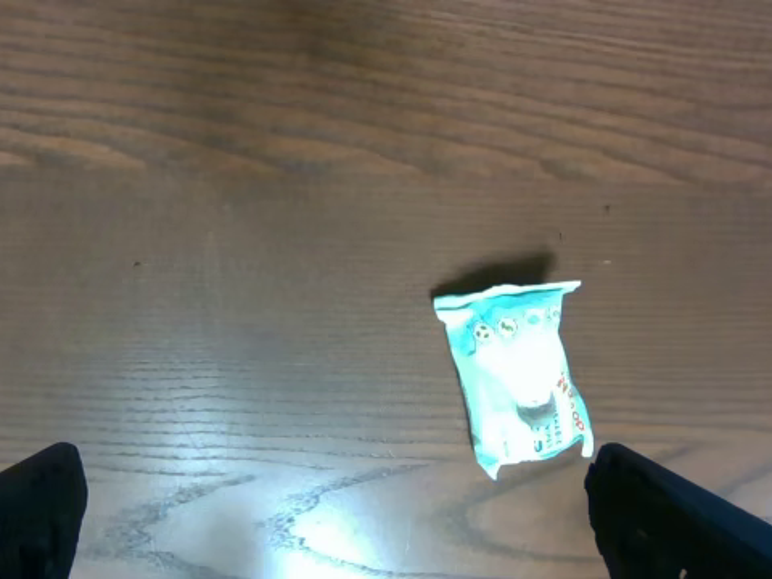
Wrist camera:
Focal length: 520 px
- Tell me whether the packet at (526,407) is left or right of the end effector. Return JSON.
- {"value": "right"}
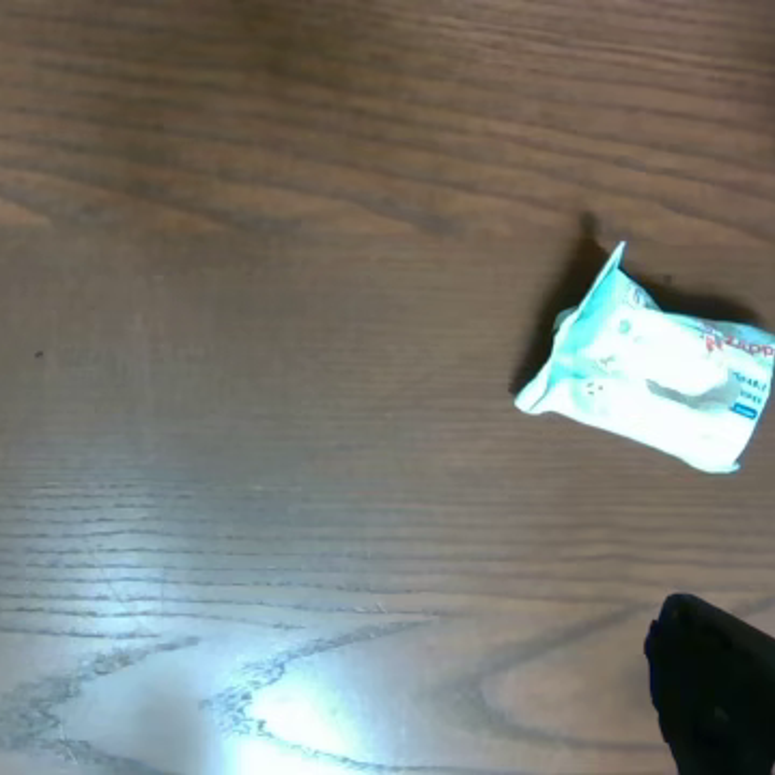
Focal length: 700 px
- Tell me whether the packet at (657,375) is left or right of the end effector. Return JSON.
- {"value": "right"}
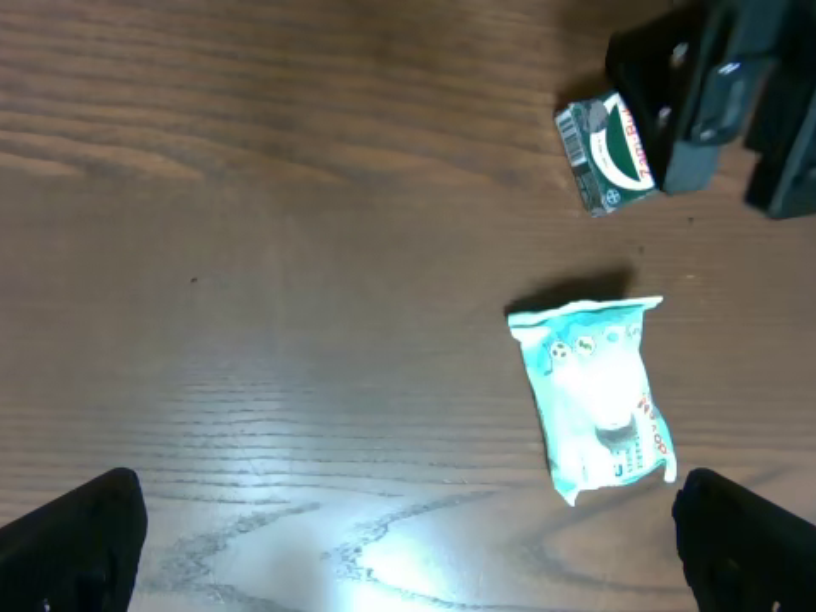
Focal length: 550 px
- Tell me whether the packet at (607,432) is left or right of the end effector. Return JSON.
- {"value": "right"}
